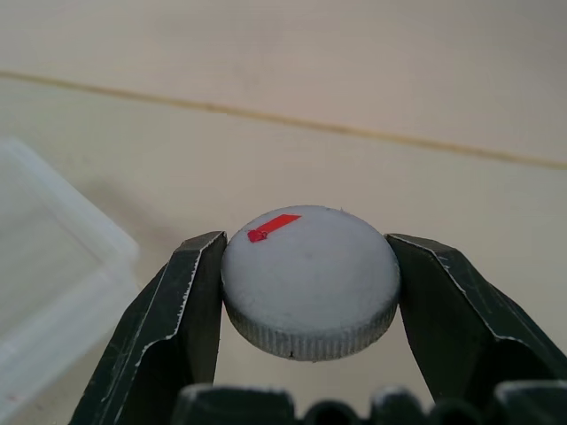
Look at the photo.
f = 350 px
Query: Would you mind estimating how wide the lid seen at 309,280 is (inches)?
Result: 1.7in
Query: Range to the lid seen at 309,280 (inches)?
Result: 3.3in
